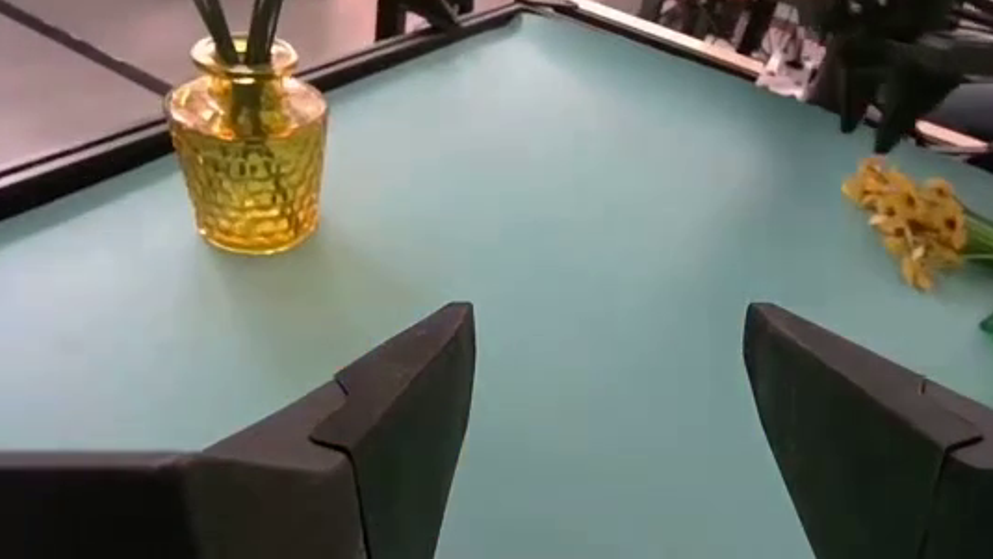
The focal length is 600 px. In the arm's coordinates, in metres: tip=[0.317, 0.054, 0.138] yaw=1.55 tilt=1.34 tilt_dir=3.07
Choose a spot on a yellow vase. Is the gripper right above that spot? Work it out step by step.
Yellow vase: pixel (247, 114)
Going straight down, the gripper lands: below the image
Gap right in the image ≈ -0.150 m
Gap up in the image ≈ 0.187 m
Image right, in the arm's axes = (cos(yaw), sin(yaw)) = (cos(1.55), sin(1.55)) = (0.021, 1.000)
Image up, in the arm's axes = (-sin(yaw), cos(yaw)) = (-1.000, 0.021)
Move = gap right · image right + gap up · image up = -0.150 · (0.021, 1.000) + 0.187 · (-1.000, 0.021) = (-0.190, -0.146) m
Goal = tip + move = (0.317, 0.054) + (-0.190, -0.146) = (0.127, -0.092) m
Distance to move = √((-0.190)² + (-0.146)²) = 0.240 m
Lined up (within 0.02 m)? 0.240 ≥ 0.02, so no
